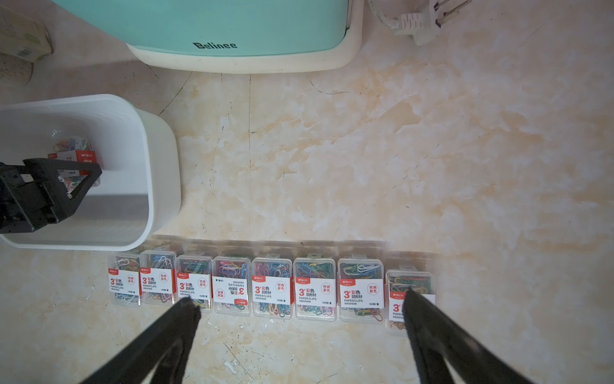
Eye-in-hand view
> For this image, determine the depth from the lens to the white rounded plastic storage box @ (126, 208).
Approx. 31.7 cm
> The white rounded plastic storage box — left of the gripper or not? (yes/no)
Yes
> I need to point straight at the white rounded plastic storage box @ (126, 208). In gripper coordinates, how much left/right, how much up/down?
Left by 25.8 cm, down by 8.2 cm
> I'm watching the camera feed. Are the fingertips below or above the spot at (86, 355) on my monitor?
Above
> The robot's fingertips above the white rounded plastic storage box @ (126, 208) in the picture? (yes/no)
No
